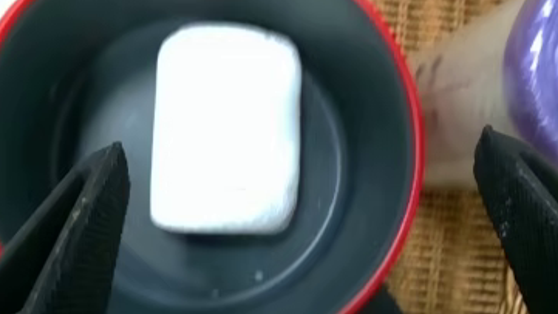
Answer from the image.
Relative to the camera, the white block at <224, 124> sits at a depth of 17.8 cm.
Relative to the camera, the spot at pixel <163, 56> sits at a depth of 18.2 cm.
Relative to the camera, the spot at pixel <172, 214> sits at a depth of 17.4 cm.
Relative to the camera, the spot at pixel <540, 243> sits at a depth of 9.4 cm.
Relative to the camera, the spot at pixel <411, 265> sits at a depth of 23.9 cm.
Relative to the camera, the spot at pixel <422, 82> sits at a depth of 18.1 cm.
